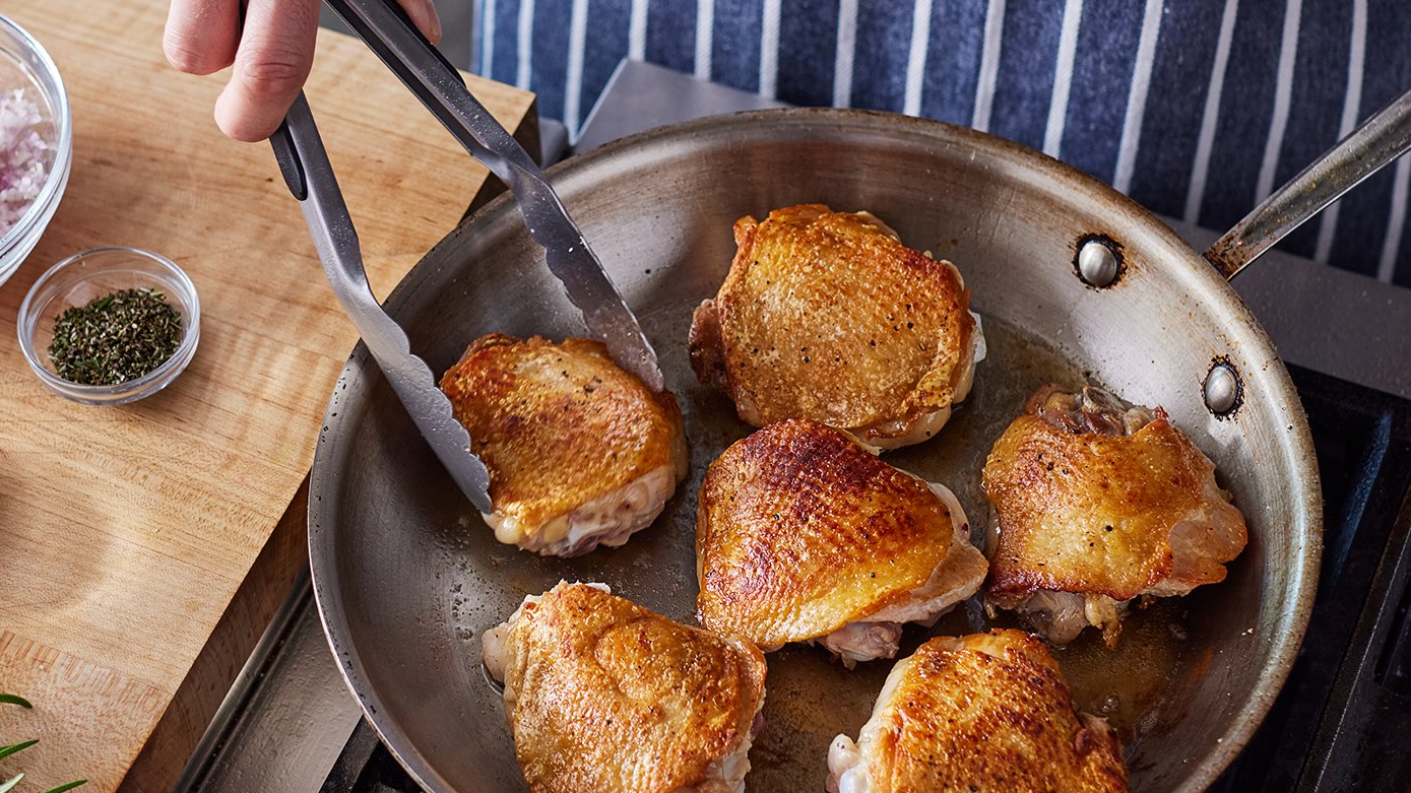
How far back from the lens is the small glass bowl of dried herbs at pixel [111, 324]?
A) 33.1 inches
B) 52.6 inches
A)
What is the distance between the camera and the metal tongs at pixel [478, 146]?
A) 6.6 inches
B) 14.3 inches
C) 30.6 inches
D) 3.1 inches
C)
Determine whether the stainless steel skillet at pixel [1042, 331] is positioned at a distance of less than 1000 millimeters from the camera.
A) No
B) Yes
B)
